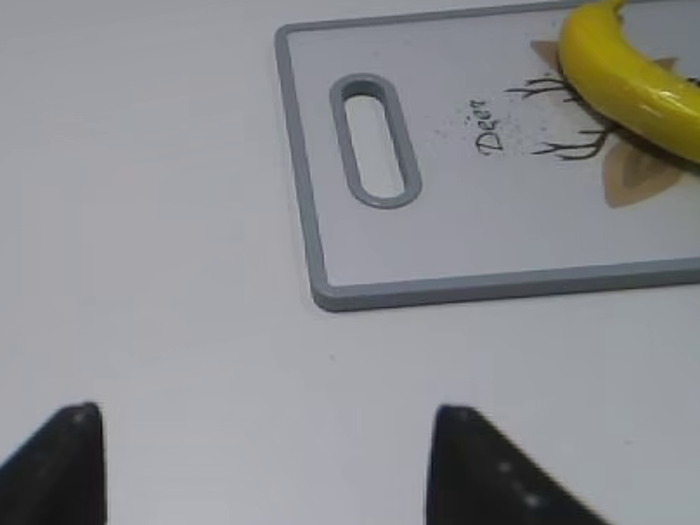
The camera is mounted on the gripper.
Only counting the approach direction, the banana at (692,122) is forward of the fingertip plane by 13.2 in.
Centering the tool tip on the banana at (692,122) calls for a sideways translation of 8.8 in right.
